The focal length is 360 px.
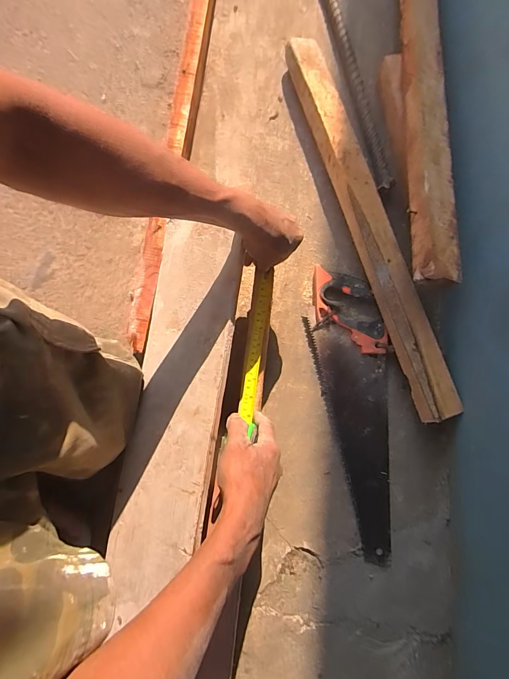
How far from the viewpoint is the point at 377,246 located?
552 millimetres

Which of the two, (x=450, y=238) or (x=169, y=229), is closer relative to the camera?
(x=450, y=238)

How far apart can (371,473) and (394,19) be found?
2.770 feet

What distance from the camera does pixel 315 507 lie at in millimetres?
535

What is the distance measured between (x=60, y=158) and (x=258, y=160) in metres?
0.434

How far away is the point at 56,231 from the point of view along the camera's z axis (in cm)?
61.2

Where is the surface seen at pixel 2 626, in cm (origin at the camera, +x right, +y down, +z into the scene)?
(-15.9, 18.1, 22.5)

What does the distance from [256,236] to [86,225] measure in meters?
0.367

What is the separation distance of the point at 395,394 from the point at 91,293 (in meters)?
0.517

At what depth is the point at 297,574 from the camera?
1.701ft

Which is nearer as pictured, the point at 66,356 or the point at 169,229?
the point at 66,356

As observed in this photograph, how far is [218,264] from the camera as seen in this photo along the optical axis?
476 mm

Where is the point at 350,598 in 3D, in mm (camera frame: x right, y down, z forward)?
(136, 366, 506)

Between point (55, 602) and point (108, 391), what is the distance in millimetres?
222

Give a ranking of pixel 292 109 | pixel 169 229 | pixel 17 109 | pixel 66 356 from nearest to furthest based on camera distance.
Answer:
pixel 17 109, pixel 66 356, pixel 169 229, pixel 292 109

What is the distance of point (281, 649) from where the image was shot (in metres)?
0.505

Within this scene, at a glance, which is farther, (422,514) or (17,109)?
(422,514)

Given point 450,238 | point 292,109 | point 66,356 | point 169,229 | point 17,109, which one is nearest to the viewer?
point 17,109

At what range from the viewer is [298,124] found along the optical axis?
2.234 ft

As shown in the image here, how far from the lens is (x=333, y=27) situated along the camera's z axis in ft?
2.230

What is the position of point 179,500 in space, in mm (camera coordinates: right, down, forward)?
(-89, 190, 423)

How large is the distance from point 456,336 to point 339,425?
1.513 ft

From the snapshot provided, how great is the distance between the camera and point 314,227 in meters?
0.618
